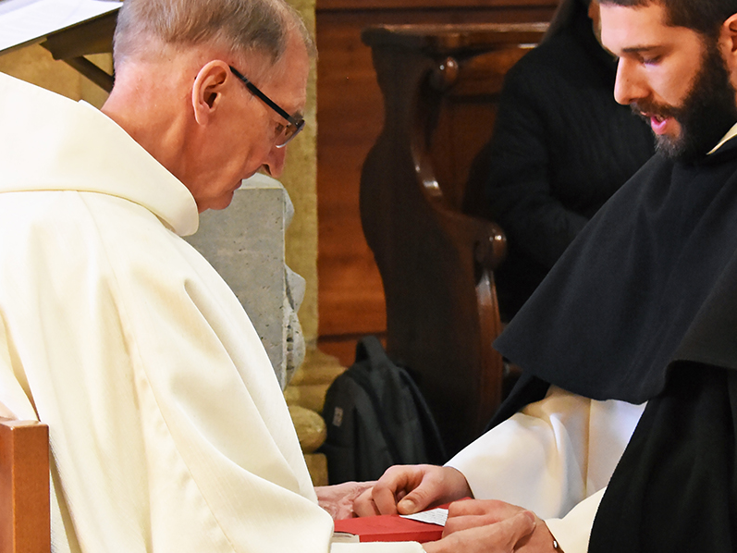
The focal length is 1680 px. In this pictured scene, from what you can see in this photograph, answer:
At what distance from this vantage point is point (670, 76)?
2.64m

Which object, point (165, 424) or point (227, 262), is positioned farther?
point (227, 262)

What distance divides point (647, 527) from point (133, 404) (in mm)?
800

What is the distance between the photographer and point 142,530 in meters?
1.98

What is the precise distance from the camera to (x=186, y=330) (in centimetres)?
202

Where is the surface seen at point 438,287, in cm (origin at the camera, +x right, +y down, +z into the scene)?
(18, 3, 434)

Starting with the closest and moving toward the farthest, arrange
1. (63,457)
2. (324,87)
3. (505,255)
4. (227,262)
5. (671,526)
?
(63,457) → (671,526) → (227,262) → (505,255) → (324,87)

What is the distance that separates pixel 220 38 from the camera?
2222 millimetres

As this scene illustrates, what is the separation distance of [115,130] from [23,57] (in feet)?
6.26

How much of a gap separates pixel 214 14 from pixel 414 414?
2.15 meters

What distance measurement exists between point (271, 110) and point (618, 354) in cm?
84

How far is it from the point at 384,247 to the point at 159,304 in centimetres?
271

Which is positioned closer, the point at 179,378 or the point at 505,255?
the point at 179,378

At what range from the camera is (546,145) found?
4.26 m

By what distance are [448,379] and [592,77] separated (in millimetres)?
859

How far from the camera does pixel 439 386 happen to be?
14.4ft

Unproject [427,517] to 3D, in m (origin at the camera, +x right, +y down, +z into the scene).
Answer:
(0.09, 0.39, 2.69)

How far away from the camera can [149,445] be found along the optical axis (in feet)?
6.47

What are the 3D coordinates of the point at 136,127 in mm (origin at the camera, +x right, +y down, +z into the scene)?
(-304, -196, 2239)

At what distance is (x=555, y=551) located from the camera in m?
2.39

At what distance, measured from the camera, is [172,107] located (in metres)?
2.23

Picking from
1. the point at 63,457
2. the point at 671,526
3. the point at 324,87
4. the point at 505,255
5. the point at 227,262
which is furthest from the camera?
the point at 324,87

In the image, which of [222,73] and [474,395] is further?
[474,395]
